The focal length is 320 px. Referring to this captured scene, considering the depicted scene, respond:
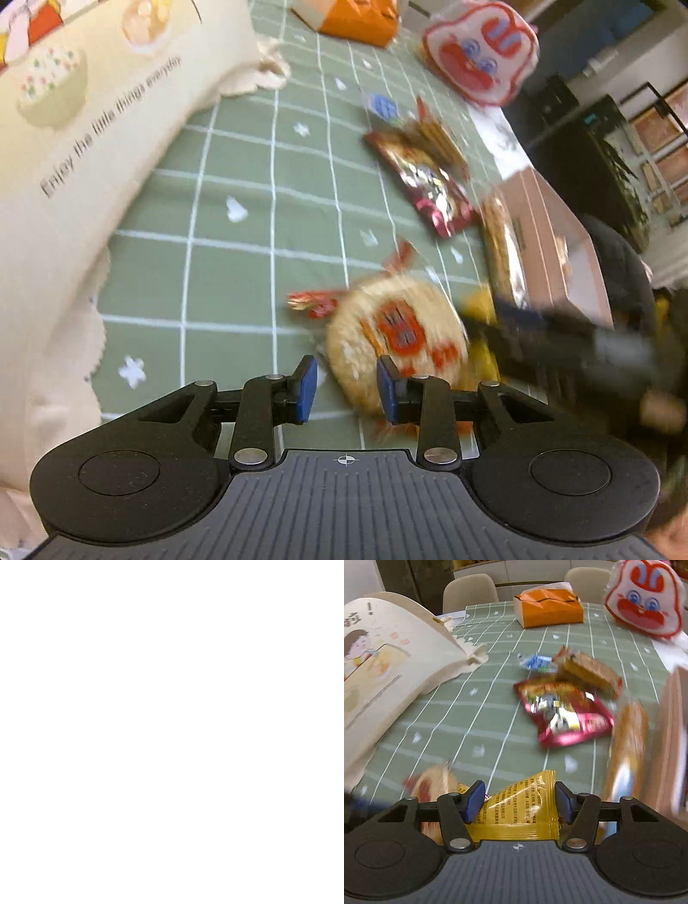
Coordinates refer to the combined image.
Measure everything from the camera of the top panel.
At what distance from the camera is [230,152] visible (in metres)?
0.204

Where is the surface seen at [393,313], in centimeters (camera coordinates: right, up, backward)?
(2.6, -1.5, -17.1)

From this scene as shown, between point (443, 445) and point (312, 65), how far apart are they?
1.215 ft

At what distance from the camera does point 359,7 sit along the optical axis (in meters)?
0.326

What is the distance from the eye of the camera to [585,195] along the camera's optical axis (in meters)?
1.632

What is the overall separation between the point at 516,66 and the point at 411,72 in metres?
0.218

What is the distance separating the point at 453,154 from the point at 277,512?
364mm

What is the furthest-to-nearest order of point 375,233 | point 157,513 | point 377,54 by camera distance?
point 377,54
point 375,233
point 157,513

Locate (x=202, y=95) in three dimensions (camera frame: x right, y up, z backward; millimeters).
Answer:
(-98, 131, -178)

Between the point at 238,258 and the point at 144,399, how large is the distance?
0.096m

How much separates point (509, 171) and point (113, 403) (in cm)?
57.4

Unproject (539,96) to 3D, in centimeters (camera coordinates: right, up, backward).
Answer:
(146.1, 141.7, -178.3)

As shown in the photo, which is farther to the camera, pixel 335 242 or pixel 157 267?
pixel 335 242

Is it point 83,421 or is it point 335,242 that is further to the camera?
point 335,242

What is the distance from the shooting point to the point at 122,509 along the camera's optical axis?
37 millimetres

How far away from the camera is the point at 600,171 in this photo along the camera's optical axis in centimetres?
151.9

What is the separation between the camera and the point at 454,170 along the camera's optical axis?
1.133 ft

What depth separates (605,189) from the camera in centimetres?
149.4

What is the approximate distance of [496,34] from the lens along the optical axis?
0.391 metres

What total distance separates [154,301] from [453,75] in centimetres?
59.6

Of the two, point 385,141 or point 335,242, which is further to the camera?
point 385,141

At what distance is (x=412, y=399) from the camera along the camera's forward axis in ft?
0.324

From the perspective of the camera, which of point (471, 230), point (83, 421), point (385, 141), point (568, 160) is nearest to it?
point (83, 421)
